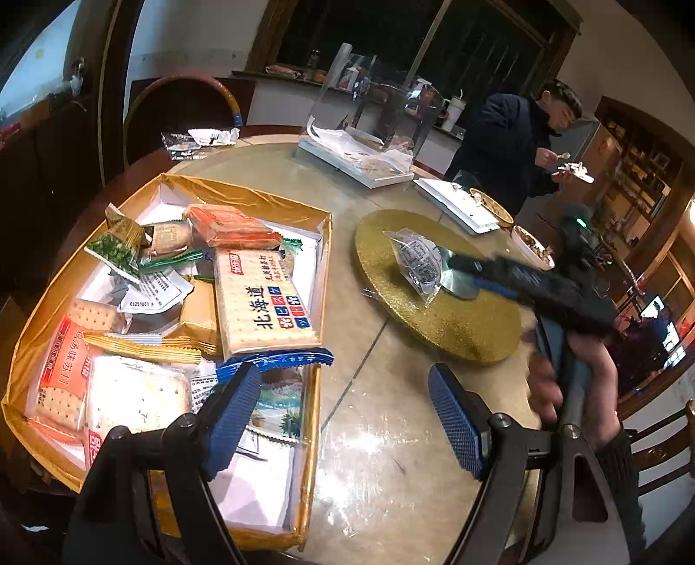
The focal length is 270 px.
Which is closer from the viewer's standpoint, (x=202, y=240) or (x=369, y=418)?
(x=202, y=240)

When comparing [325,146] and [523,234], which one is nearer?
[325,146]

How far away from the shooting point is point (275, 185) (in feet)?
1.43

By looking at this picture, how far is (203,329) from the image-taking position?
0.545 feet

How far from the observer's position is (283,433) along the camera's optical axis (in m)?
0.15

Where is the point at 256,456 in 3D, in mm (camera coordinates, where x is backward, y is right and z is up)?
(-148, -59, -107)

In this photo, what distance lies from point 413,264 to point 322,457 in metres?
0.23

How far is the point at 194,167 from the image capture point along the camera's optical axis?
0.40 metres

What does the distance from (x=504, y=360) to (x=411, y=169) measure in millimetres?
516

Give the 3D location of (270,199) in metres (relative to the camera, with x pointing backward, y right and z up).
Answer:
(-0.294, -0.088, 0.112)

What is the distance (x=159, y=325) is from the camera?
0.16m

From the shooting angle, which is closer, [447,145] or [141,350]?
[141,350]

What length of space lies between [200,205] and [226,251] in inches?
3.69

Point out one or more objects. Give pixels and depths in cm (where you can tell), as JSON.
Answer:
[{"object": "person", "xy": [521, 139], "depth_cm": 69.1}, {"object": "chair", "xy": [183, 109], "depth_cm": 102.0}, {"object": "round table", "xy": [374, 478], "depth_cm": 19.6}, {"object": "gold-lined box", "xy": [324, 244], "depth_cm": 28.9}, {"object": "clear snack packet", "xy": [419, 265]}, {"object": "gold round board", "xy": [435, 322], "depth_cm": 32.4}]

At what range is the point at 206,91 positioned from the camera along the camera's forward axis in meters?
0.99

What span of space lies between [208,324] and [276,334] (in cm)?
6.0

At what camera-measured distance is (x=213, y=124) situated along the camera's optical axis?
45.19 inches

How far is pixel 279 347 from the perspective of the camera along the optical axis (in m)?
0.14
